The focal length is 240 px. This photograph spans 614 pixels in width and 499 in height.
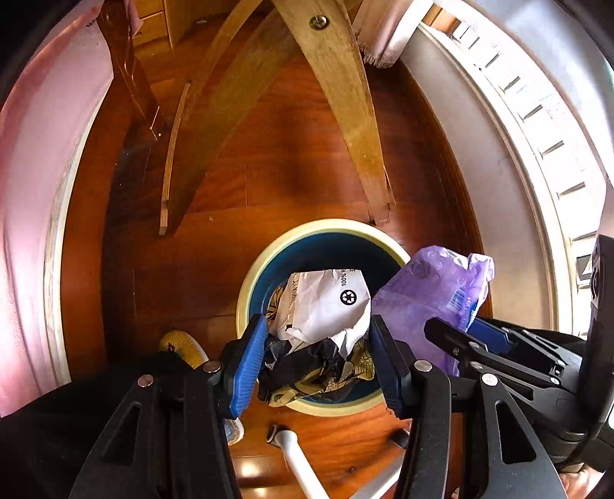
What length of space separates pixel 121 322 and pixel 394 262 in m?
0.564

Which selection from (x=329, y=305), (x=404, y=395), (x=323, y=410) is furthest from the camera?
(x=323, y=410)

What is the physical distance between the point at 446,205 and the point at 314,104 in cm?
50.9

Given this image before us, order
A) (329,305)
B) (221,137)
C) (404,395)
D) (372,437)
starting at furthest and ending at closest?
(372,437), (221,137), (329,305), (404,395)

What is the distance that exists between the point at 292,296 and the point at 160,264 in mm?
448

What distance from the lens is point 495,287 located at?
513 mm

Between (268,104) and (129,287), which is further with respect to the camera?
(268,104)

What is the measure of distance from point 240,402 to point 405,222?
604 mm

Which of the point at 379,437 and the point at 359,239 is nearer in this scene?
the point at 359,239

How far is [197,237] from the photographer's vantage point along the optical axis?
1.501 feet

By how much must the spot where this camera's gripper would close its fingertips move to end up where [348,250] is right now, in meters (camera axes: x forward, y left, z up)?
(0.207, -0.046, 0.053)

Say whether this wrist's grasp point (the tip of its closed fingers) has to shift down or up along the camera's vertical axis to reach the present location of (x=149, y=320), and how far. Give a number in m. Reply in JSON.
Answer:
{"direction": "down", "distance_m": 0.089}

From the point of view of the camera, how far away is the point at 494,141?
43.7 centimetres

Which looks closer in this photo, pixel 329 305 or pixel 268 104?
pixel 329 305

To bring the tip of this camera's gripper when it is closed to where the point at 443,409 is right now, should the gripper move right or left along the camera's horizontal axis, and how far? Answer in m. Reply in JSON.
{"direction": "right", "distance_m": 0.038}

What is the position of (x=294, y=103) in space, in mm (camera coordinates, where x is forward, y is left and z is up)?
(574, 63, 469)

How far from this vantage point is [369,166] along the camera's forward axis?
284 millimetres

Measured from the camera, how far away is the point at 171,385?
65 mm

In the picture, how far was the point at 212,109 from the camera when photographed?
16.6cm

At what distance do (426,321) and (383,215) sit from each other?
0.379 meters

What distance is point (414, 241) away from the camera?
587 mm

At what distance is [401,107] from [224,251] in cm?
77.6

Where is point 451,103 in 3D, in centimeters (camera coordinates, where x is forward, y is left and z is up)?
(54.3, -44.0, 51.9)

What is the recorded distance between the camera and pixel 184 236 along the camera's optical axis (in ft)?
1.477

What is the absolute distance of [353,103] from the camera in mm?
172

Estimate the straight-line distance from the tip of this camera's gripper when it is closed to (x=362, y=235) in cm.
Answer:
18.3

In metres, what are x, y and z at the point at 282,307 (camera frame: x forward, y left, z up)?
(0.119, 0.018, -0.022)
